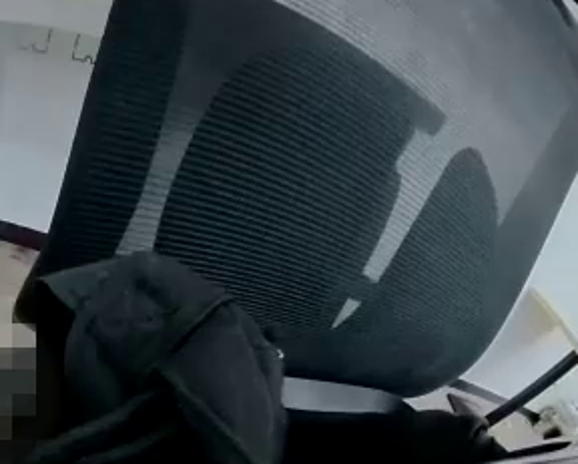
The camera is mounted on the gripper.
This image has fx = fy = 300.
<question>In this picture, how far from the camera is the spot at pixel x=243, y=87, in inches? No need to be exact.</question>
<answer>7 inches or so.</answer>
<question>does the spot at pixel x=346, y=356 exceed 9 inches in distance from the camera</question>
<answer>yes</answer>
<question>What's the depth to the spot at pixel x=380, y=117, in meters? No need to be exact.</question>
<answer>Around 0.22 meters.</answer>
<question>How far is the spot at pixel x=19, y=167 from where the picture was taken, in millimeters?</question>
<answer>Looks like 670 millimeters.</answer>
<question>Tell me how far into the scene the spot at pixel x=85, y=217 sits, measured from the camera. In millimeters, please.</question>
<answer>About 152 millimeters from the camera.</answer>
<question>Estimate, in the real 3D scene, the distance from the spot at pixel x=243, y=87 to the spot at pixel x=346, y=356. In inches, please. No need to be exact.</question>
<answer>About 10 inches apart.</answer>
